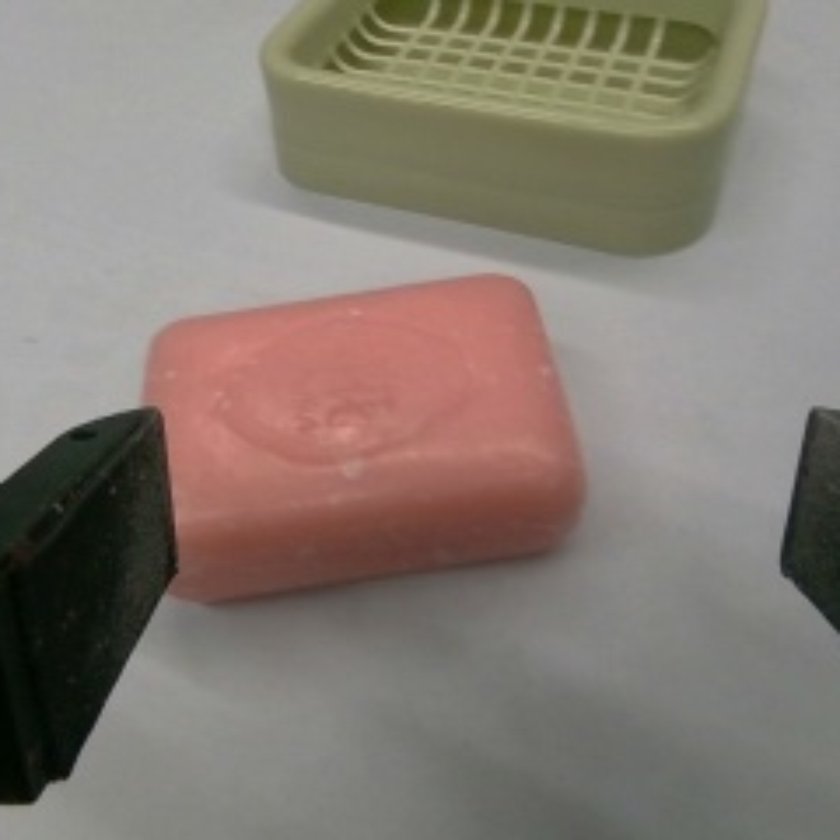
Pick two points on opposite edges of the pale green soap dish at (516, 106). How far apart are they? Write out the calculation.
True size ≈ 11.2 cm
Edges: (274, 127), (729, 127)
Apparent size = 729 - 274 = 455 px
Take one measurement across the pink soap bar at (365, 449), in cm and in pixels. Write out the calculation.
True size ≈ 5.3 cm
Edges: (342, 294), (384, 571)
Apparent size = √((384 - 342)² + (571 - 294)²) = 280 px
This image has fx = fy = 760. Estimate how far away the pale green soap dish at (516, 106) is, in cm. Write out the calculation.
Depth = focal length × true size / apparent size = 760 × 11.2 / 455 = 18.7 cm
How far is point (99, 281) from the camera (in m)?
0.197
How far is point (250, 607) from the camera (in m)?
0.141
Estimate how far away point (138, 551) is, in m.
0.085
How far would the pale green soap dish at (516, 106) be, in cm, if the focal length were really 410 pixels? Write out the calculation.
Depth = focal length × true size / apparent size = 410 × 11.2 / 455 = 10.1 cm
